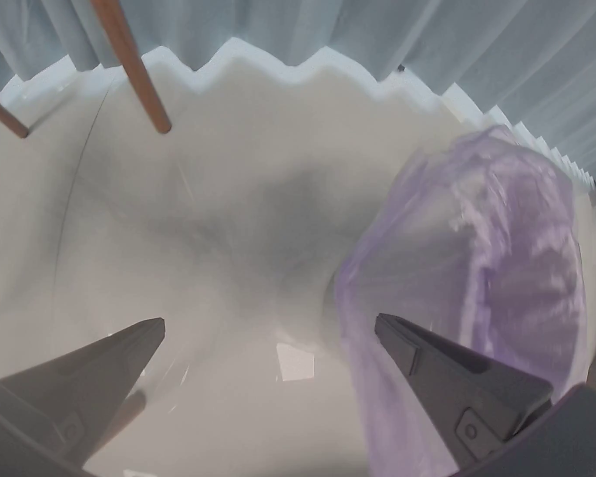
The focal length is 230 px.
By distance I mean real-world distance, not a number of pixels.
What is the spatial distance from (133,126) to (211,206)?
20.8cm

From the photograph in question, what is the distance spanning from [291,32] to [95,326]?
555mm

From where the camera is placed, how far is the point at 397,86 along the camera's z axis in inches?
18.05

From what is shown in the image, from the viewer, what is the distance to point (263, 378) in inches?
10.92

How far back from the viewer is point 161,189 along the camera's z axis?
11.31 inches

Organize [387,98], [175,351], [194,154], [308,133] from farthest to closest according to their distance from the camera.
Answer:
[387,98] > [308,133] > [194,154] > [175,351]

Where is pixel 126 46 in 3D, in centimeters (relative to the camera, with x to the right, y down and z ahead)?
(-17.5, -19.7, 14.0)

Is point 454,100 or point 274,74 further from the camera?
point 454,100

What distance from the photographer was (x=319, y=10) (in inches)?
10.39

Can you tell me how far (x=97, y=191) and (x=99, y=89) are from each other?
241mm

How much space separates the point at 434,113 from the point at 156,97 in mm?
597

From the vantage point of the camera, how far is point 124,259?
25.7cm

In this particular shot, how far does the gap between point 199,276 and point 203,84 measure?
1.135 ft

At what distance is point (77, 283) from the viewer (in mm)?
230

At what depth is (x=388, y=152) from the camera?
0.401m

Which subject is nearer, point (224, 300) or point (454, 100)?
point (224, 300)

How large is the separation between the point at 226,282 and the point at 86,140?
0.350 m

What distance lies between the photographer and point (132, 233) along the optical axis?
26.6cm

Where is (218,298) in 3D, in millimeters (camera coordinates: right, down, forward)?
(-102, 81, 284)

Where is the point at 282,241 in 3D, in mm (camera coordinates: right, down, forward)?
(-22, 5, 319)

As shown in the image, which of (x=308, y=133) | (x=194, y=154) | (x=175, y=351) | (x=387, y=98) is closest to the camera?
(x=175, y=351)

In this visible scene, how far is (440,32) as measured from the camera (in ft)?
1.048

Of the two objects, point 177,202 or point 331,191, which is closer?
point 177,202
